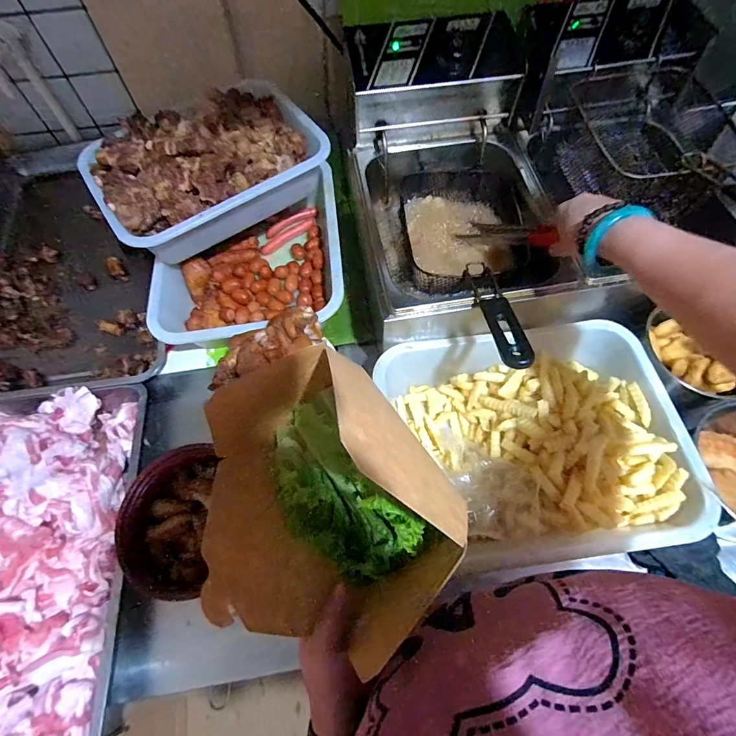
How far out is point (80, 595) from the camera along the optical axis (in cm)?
49.4

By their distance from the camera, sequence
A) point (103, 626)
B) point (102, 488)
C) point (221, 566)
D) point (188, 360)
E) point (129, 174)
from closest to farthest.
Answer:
point (221, 566) < point (103, 626) < point (102, 488) < point (129, 174) < point (188, 360)

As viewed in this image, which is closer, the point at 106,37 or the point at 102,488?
the point at 102,488

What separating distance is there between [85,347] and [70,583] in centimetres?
37.5

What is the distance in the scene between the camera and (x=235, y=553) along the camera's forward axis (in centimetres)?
31.1

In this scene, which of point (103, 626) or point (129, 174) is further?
point (129, 174)

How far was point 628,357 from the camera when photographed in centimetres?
57.9

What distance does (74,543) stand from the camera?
0.529 m

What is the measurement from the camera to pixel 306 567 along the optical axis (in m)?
0.340

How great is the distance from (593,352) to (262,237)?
24.03 inches

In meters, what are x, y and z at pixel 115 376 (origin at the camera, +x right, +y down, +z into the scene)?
(-0.401, 0.013, 0.643)

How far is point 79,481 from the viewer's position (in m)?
0.522

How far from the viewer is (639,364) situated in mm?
568

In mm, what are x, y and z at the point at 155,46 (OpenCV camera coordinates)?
(-407, -616, 777)

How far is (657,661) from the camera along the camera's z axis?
0.633 ft

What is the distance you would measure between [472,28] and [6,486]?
2.944ft

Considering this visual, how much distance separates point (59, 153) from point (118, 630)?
0.926 metres

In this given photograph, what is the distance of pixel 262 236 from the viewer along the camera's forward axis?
77.5 centimetres

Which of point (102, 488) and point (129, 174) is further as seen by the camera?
point (129, 174)

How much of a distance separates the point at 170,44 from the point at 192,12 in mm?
72

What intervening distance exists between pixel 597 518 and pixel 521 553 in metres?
0.099

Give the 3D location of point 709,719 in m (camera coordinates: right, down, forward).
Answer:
(0.139, 0.143, 0.165)

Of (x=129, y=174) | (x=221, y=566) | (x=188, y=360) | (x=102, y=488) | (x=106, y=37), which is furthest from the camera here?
(x=106, y=37)
